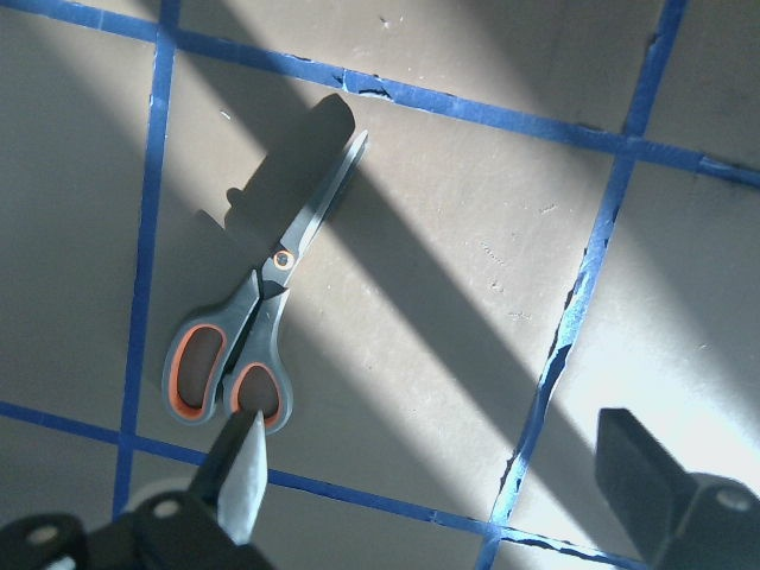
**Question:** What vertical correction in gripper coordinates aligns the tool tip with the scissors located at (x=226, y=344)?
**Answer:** down by 2.5 centimetres

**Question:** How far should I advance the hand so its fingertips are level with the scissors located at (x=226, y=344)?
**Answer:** approximately 14.2 centimetres

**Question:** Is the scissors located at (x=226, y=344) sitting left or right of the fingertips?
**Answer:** left

